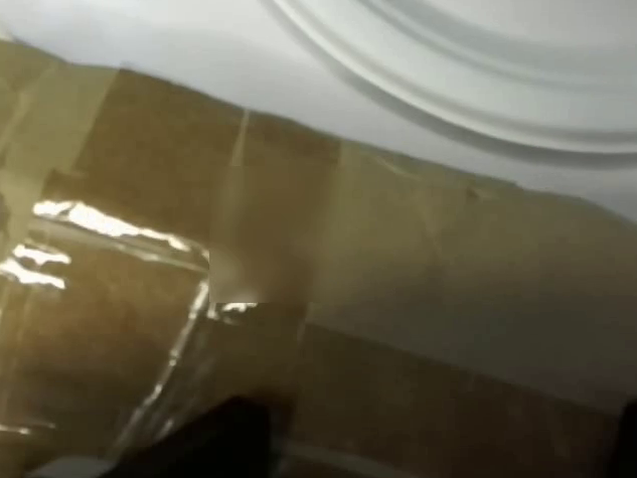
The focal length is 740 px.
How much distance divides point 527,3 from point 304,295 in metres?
0.110

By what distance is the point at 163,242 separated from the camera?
5.15 inches

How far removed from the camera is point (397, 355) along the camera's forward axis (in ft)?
0.457

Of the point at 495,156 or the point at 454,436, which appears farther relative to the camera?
the point at 495,156

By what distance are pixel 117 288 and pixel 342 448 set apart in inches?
2.02

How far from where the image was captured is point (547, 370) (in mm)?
144

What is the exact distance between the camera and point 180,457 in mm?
107

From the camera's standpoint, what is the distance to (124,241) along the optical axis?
0.130 meters

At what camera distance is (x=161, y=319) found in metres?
0.132

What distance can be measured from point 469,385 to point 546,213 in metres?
0.038

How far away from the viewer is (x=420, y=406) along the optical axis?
0.140 m

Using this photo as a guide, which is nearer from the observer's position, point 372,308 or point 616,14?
point 372,308

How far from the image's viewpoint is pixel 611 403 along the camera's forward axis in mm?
145

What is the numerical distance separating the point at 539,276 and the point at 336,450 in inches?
2.04

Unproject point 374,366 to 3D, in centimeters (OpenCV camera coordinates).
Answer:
(1.0, 2.4, 13.9)

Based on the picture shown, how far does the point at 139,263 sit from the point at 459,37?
0.350 feet

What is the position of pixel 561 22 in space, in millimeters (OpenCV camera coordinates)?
(62, -56, 199)

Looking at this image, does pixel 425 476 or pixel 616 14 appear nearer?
pixel 425 476

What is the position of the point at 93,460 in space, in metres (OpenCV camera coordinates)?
(-0.036, 0.035, 0.113)

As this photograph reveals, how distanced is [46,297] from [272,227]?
1.69 inches

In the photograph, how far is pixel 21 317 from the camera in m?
0.130
